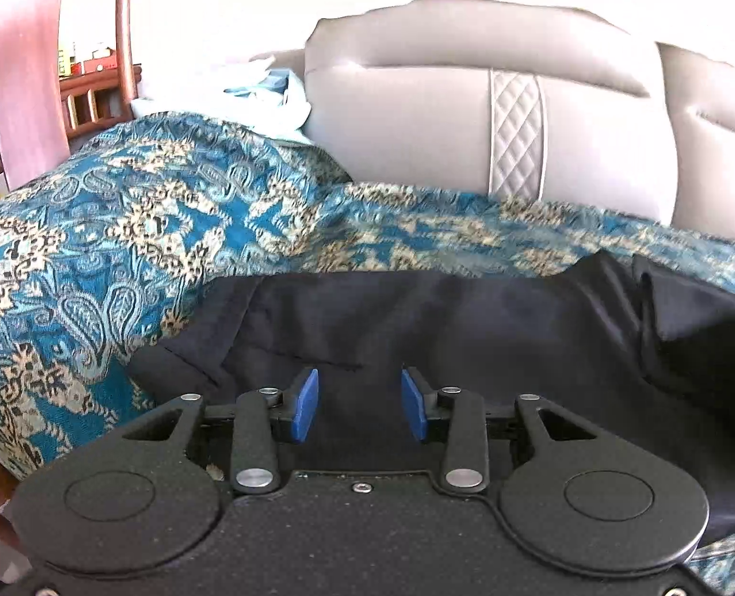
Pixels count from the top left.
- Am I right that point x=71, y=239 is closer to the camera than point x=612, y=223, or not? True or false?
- True
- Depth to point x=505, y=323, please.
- Approximately 244 millimetres
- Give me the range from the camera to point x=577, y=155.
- Approximately 460 millimetres
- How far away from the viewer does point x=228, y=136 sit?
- Approximately 399 millimetres
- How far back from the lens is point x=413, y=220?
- Approximately 463 millimetres
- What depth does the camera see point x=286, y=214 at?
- Approximately 443 millimetres
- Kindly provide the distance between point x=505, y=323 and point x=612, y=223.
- Approximately 365 millimetres
